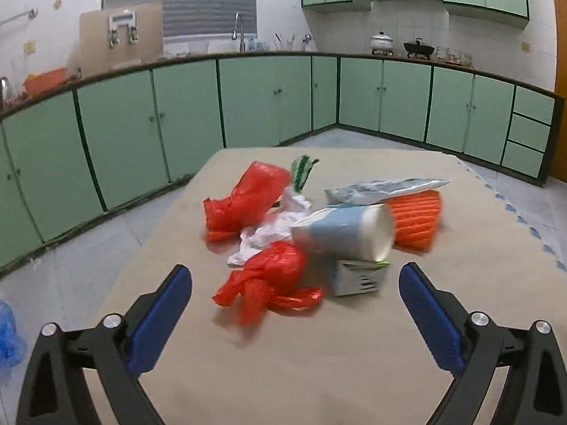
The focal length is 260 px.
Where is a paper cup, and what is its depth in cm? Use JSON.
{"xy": [346, 233], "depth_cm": 20.1}
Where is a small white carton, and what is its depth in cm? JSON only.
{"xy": [359, 278], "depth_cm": 21.3}
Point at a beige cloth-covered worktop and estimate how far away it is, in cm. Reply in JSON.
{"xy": [338, 369], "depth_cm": 15.5}
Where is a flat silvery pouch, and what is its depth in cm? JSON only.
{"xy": [384, 186], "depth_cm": 29.9}
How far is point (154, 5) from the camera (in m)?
1.078
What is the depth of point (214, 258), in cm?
26.2
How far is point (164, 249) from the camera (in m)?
0.272
